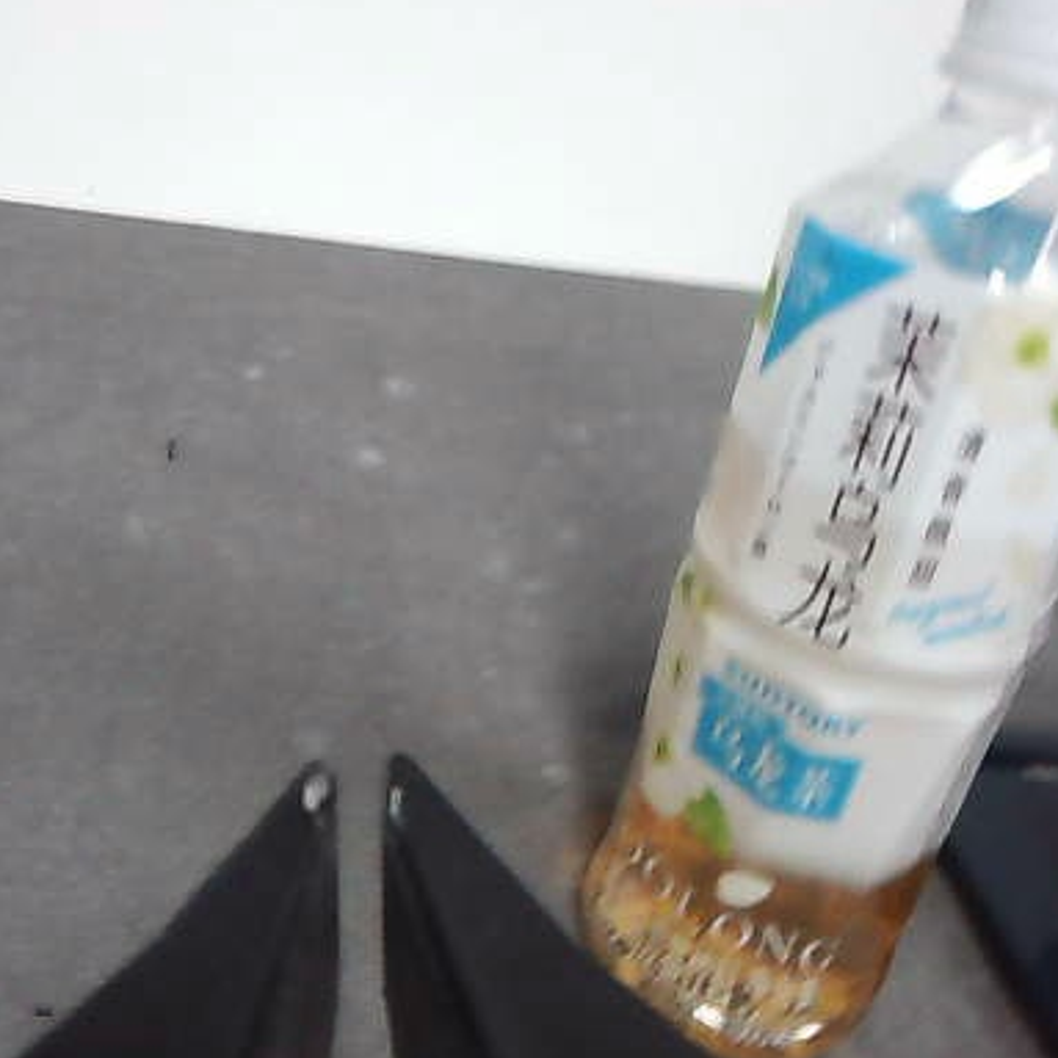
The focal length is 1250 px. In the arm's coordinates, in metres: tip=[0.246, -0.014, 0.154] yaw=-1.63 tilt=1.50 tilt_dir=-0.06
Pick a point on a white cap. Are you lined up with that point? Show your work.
White cap: pixel (1056, 23)
Going straight down, the gripper lands: below the picture
Gap right in the picture ~ 0.094 m
Gap up in the picture ~ 0.103 m
Picture right, in the arm's axes = (cos(yaw), sin(yaw)) = (cos(-1.63), sin(-1.63)) = (-0.059, -0.998)
Picture up, in the arm's axes = (-sin(yaw), cos(yaw)) = (0.998, -0.059)
Move = gap right * picture right + gap up * picture up = 0.094 * (-0.059, -0.998) + 0.103 * (0.998, -0.059) = (0.097, -0.100) m
New position = tip + move = (0.246, -0.014) + (0.097, -0.100) = (0.343, -0.114) m
Distance to move = sqrt(0.097**2 + (-0.100)**2) = 0.139 m
Lined up (within 0.02 m)? 0.139 >= 0.02, so no
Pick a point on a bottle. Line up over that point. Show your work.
Bottle: pixel (965, 321)
Going straight down, the gripper lands: below the picture
Gap right in the picture ~ 0.087 m
Gap up in the picture ~ 0.086 m
Picture right, in the arm's axes = (cos(yaw), sin(yaw)) = (cos(-1.63), sin(-1.63)) = (-0.059, -0.998)
Picture up, in the arm's axes = (-sin(yaw), cos(yaw)) = (0.998, -0.059)
Move = gap right * picture right + gap up * picture up = 0.087 * (-0.059, -0.998) + 0.086 * (0.998, -0.059) = (0.081, -0.092) m
New position = tip + move = (0.246, -0.014) + (0.081, -0.092) = (0.327, -0.106) m
Distance to move = sqrt(0.081**2 + (-0.092)**2) = 0.123 m
Lined up to begin with (within 0.02 m)? 0.123 >= 0.02, so no
